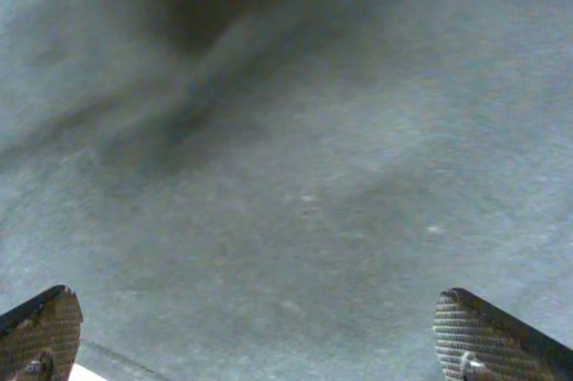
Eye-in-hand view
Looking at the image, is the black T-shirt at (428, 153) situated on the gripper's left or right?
Right.

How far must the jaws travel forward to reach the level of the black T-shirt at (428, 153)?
Approx. 0.050 m.

